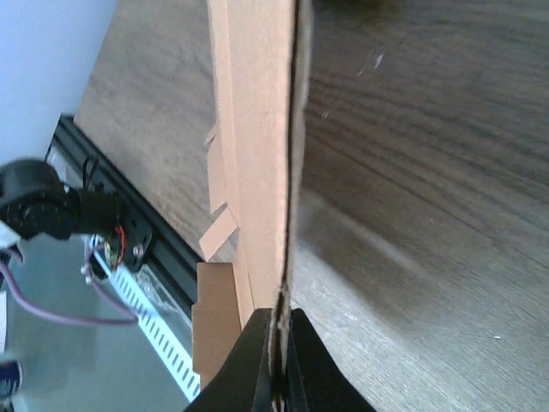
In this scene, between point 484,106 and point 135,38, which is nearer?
point 484,106

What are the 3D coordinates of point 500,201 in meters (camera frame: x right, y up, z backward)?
(0.155, 0.003, -0.226)

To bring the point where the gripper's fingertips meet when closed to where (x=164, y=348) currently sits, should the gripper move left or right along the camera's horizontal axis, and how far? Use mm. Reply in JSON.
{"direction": "left", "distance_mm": 133}

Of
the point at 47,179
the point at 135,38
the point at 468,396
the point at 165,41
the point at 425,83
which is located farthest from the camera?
the point at 135,38

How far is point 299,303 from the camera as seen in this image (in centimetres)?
30.5

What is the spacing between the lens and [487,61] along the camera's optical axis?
0.784 feet

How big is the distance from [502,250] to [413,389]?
11.9 cm

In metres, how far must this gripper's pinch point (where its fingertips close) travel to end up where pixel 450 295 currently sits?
0.19

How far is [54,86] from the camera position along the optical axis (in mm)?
615

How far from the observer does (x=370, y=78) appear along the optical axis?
0.950 ft

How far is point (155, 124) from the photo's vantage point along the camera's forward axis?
1.523 feet

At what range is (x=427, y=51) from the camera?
0.867 feet

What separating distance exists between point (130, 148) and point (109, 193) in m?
0.07

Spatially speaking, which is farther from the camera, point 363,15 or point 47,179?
point 47,179

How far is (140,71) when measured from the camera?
50.2 cm

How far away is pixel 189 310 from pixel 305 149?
0.742 feet

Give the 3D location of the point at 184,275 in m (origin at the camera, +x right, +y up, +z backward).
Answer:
(-0.105, -0.082, -0.397)

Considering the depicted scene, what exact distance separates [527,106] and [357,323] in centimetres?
19.9

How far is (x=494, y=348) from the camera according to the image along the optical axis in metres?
0.22

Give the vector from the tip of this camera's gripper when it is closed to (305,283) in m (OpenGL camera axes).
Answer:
(0.028, -0.036, -0.209)

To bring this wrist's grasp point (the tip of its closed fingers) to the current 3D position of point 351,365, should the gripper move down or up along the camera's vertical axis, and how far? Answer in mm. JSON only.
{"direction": "down", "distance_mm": 96}

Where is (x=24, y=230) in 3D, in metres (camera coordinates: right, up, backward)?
(-0.282, -0.028, -0.375)

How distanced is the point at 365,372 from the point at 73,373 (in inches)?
18.89

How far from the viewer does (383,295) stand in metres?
0.26

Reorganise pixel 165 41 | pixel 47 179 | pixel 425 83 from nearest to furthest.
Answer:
pixel 425 83, pixel 47 179, pixel 165 41

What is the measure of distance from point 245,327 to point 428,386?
8.85 inches

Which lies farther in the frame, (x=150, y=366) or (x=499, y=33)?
(x=150, y=366)
